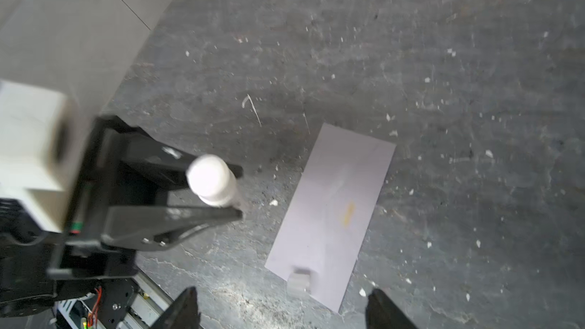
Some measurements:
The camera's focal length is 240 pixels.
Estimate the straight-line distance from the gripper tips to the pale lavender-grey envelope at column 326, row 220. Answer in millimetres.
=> about 248 millimetres
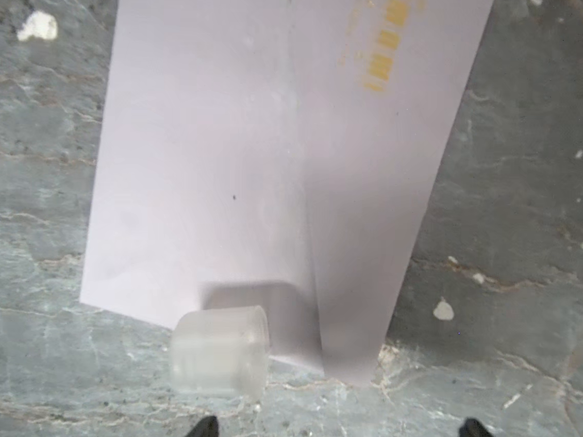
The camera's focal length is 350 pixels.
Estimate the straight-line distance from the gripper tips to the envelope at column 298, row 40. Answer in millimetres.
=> about 109 millimetres
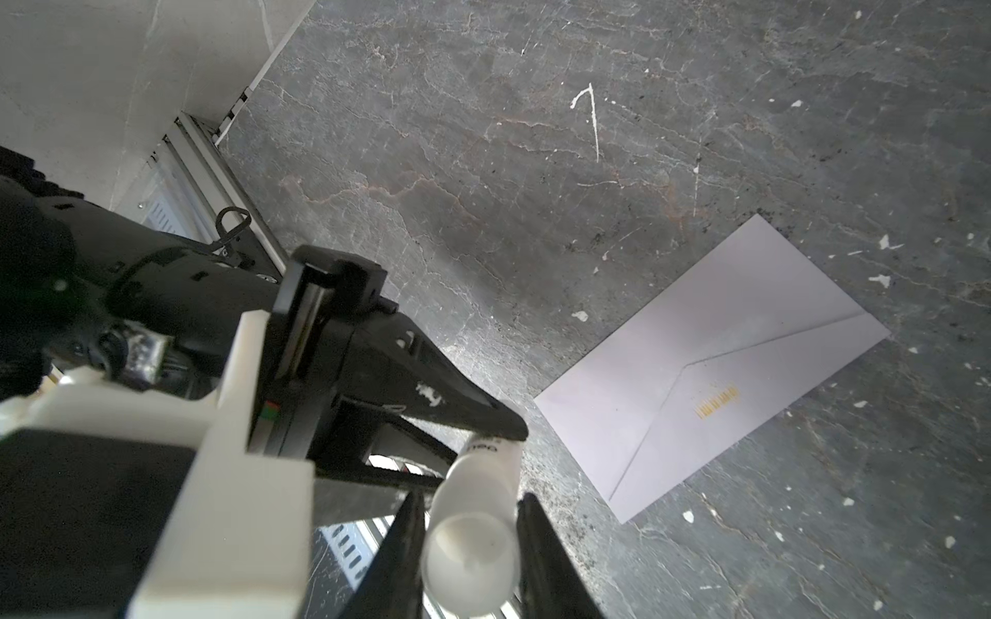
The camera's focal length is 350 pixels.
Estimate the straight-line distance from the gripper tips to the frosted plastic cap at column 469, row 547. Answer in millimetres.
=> about 18 millimetres
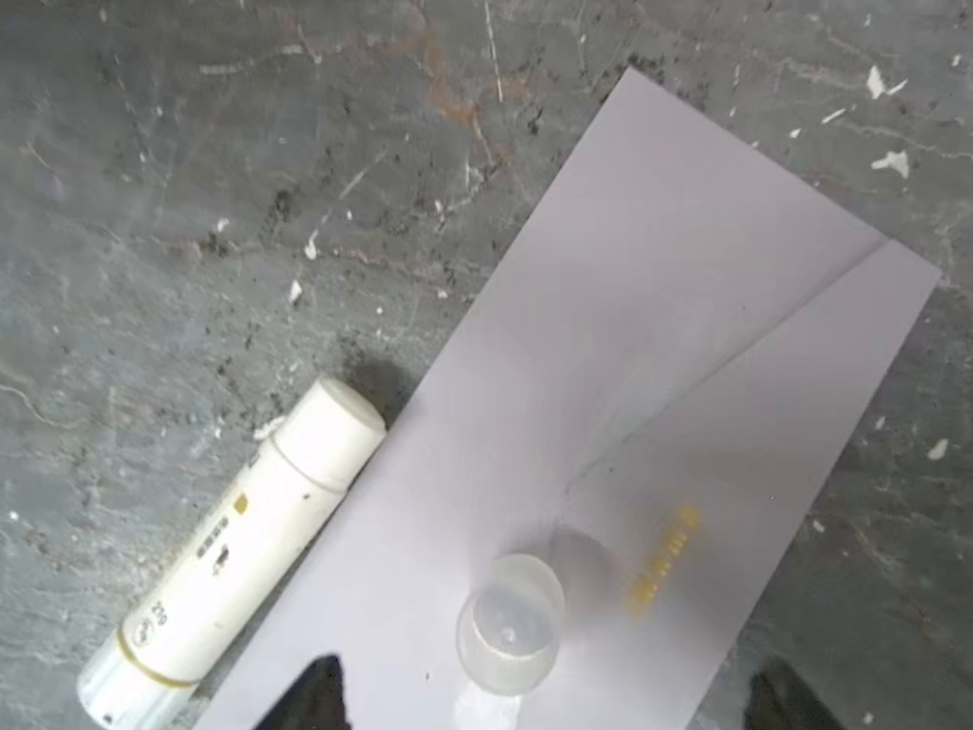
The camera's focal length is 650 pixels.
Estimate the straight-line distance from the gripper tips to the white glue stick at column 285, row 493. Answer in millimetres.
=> about 95 millimetres
